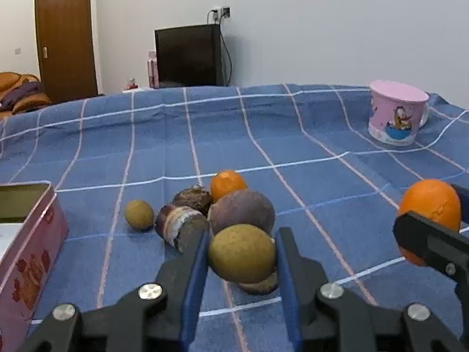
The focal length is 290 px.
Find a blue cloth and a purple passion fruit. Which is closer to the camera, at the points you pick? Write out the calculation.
Blue cloth: at (344, 181), depth: about 30.9 cm
Purple passion fruit: at (243, 212), depth: about 20.0 cm
Depths: 20.0 < 30.9
Closer: purple passion fruit
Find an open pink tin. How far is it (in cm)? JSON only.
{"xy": [27, 266], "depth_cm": 15.5}
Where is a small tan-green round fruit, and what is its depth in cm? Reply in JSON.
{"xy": [243, 253], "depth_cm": 10.5}
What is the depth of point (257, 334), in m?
0.151
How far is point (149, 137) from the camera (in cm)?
42.3
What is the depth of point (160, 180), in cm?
32.1
